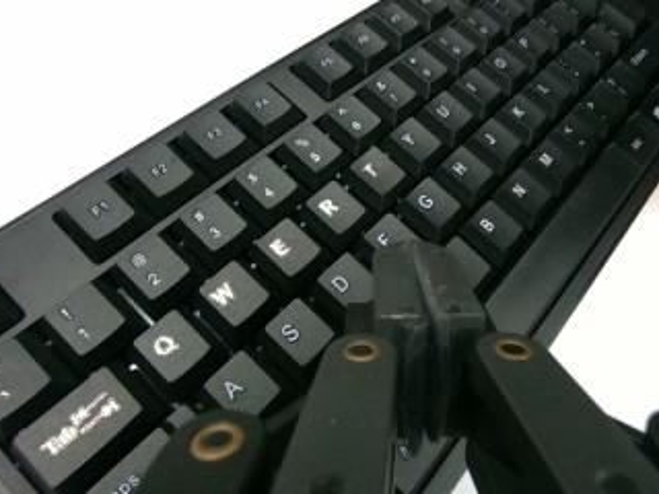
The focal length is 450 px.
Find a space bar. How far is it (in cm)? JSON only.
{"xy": [528, 291], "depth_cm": 13.5}
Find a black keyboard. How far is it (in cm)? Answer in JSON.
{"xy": [474, 126], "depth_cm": 16.0}
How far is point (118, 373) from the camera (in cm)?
10.3
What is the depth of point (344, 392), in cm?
6.1
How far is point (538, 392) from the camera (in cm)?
6.0
